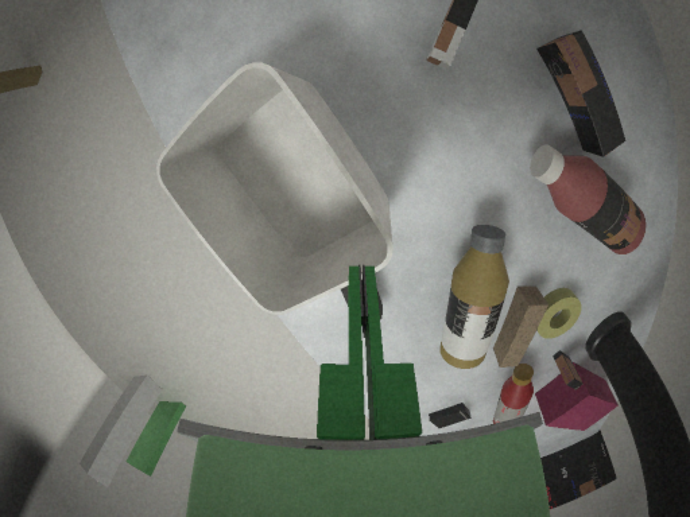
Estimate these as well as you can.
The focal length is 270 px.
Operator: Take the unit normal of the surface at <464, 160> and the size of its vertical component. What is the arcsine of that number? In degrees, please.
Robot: 90
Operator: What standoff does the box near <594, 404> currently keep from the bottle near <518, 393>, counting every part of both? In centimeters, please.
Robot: 3
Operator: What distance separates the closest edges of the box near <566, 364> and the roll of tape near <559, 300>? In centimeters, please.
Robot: 6
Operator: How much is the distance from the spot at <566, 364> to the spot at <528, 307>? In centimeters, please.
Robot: 17
